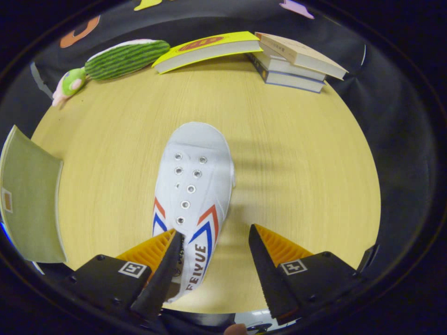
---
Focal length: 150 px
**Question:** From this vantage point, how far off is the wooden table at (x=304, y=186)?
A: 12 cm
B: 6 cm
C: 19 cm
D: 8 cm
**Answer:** C

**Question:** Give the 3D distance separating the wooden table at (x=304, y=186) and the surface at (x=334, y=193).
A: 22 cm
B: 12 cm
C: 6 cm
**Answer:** C

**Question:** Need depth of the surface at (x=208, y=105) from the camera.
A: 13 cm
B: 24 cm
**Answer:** B

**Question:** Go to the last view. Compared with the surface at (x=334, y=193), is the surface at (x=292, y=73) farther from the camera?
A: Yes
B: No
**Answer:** A

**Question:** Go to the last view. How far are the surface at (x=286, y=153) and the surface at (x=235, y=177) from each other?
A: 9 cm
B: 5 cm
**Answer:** A

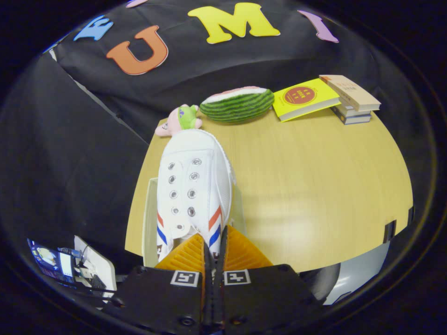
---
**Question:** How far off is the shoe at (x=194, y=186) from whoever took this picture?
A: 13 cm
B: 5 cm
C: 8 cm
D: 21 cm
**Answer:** A

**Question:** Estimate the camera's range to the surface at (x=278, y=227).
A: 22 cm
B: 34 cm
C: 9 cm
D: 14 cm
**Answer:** B

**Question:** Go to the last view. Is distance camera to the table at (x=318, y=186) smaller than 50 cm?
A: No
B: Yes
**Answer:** B

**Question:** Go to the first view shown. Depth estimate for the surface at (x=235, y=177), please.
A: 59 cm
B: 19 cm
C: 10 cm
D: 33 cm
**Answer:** B

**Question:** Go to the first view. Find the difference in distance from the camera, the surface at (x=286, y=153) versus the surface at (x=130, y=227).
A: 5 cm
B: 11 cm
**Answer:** A

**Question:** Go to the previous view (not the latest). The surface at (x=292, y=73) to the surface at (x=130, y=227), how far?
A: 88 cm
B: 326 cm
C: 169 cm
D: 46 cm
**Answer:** D

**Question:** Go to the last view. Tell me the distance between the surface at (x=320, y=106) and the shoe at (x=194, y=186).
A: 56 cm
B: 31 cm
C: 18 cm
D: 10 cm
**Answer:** A

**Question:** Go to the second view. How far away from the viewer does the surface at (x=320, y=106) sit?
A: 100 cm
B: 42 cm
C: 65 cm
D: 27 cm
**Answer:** B

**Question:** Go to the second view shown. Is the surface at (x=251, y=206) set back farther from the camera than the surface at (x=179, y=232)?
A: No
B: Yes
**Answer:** B

